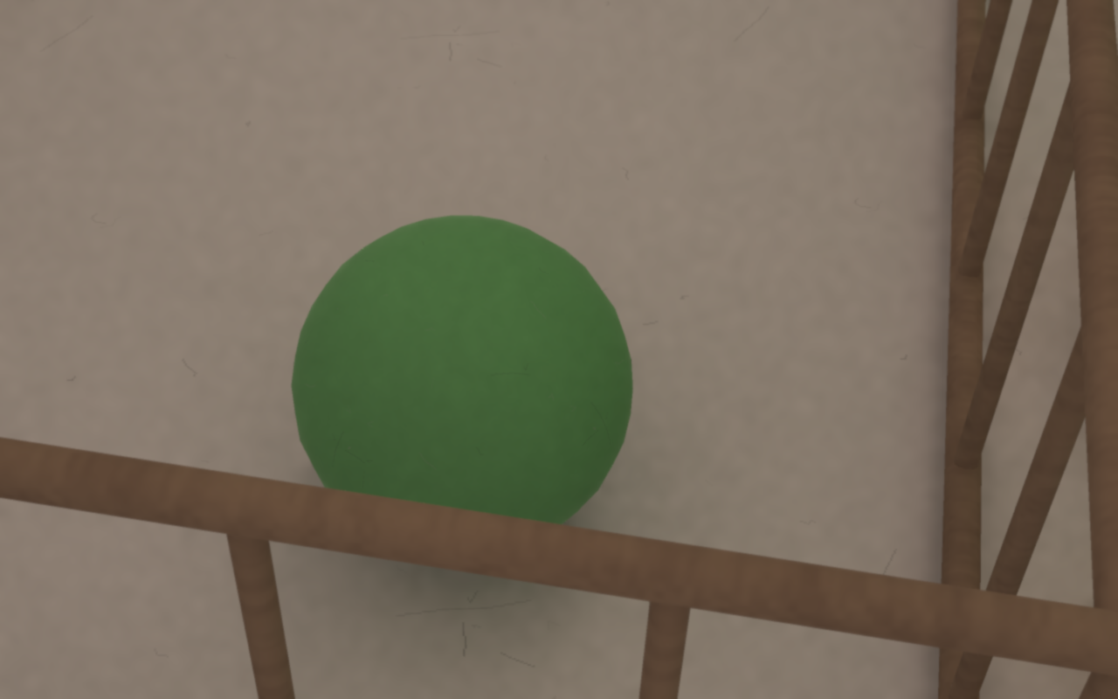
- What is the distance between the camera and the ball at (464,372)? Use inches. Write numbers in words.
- ten inches
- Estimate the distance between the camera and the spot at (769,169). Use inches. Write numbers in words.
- fifteen inches
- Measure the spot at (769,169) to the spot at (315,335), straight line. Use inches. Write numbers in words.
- five inches
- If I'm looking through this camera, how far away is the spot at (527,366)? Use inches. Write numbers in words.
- ten inches
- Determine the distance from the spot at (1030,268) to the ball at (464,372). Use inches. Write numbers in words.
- four inches
